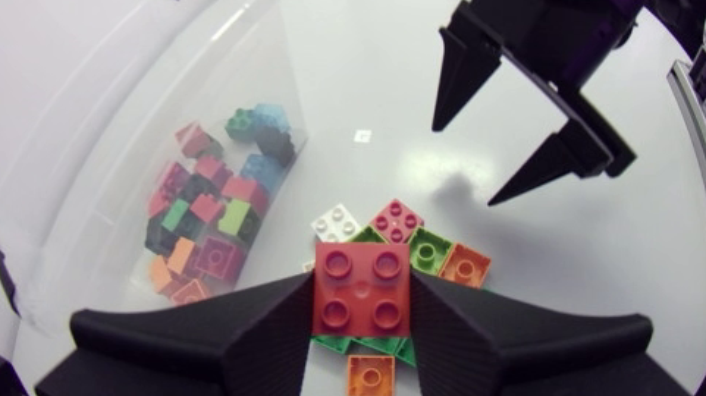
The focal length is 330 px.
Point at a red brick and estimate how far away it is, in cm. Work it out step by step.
Location: (363, 288)
Edge pixels: (361, 242), (361, 338)
Size in the image = 338 - 242 = 96 px
True size ≈ 3.0 cm
Distance = focal length × true size / size in the image = 330 × 3.0 / 96 = 10.3 cm
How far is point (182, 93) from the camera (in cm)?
14.7
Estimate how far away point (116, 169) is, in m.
0.121
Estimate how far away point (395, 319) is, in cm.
9.6
